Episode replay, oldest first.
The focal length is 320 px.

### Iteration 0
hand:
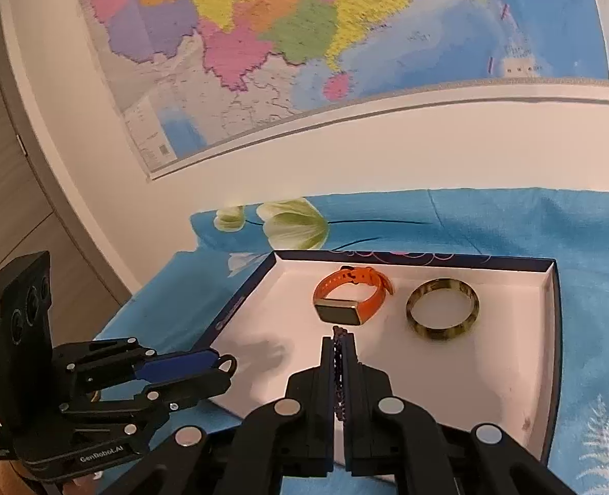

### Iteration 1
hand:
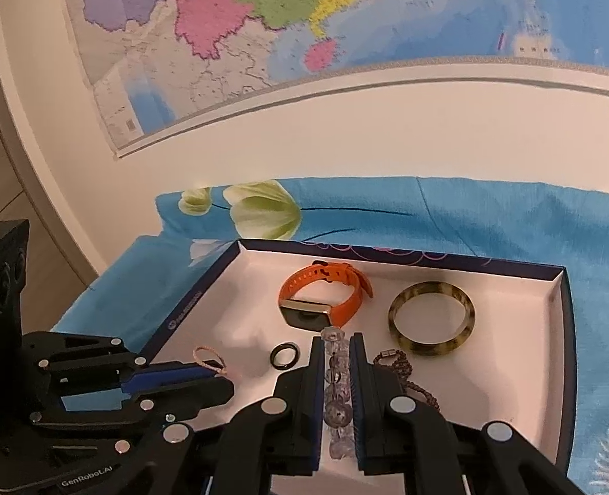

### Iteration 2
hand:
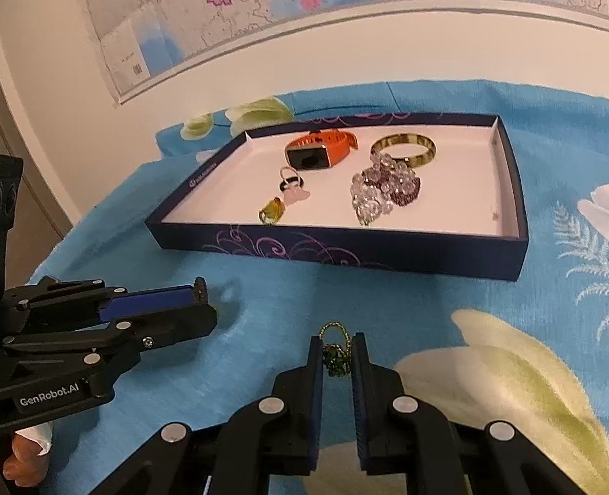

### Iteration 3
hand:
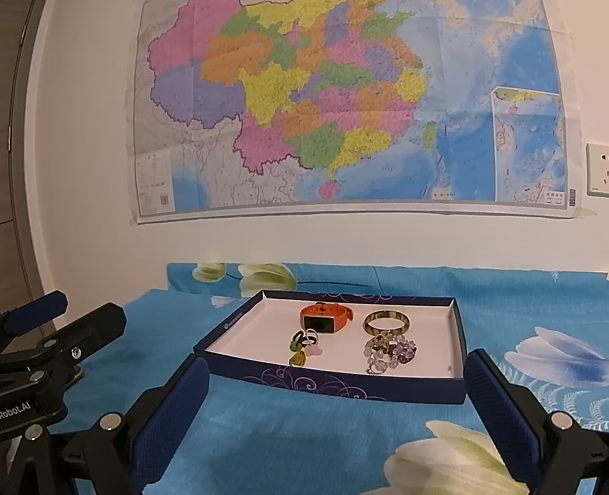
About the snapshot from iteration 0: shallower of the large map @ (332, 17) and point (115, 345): point (115, 345)
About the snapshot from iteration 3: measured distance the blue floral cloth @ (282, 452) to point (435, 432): 0.129 m
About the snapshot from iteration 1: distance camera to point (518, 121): 0.200 m
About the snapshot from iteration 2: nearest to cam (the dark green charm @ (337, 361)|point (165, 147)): the dark green charm @ (337, 361)
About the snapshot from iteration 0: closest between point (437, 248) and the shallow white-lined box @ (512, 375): the shallow white-lined box @ (512, 375)
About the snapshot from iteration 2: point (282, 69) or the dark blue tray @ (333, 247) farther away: point (282, 69)
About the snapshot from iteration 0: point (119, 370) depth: 0.175 m
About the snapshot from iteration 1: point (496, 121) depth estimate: 0.212 m
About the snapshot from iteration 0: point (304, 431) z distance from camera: 0.070 m
